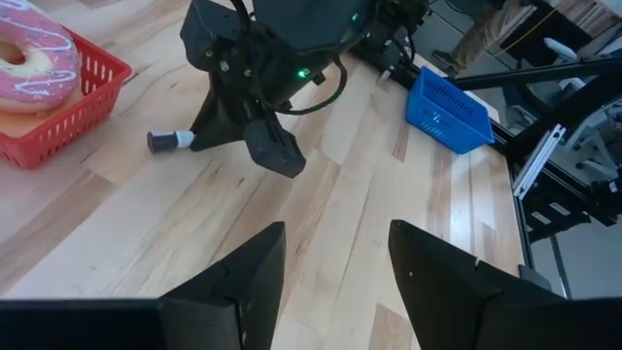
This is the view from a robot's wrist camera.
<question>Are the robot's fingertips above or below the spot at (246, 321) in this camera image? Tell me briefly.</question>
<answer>In the camera image, the robot's fingertips are above the spot at (246, 321).</answer>
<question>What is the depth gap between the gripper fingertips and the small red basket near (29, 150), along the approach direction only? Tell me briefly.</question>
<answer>Estimated 12.2 centimetres.</answer>
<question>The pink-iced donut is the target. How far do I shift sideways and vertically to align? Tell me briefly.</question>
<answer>Adjust 20.7 centimetres to the left and 4.4 centimetres up.</answer>
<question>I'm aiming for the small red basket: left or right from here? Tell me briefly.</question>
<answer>Left for the small red basket.</answer>
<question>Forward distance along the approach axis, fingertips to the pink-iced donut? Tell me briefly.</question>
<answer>The pink-iced donut is 13.7 centimetres ahead.</answer>
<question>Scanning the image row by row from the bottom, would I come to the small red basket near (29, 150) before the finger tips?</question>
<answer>No.</answer>
